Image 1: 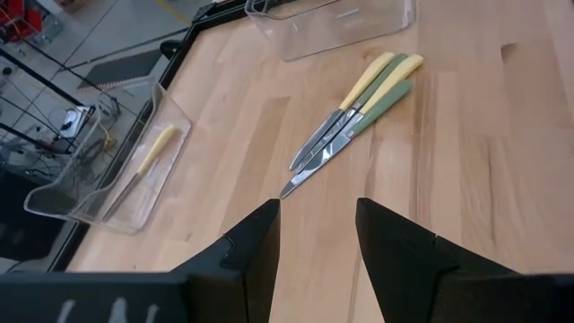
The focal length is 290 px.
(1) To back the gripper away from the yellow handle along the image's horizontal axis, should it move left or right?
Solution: left
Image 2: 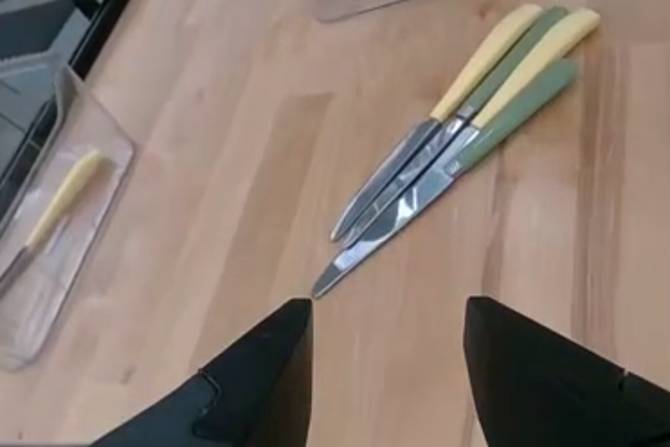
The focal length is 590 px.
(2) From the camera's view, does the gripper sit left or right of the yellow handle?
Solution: left
